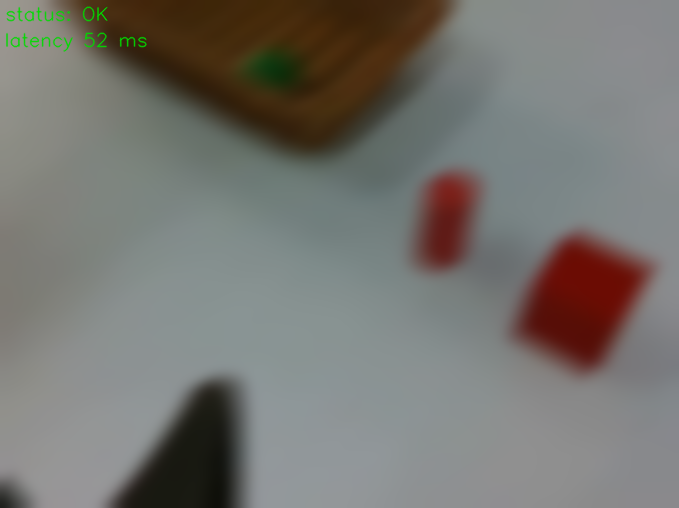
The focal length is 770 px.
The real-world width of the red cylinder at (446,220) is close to 27 millimeters.
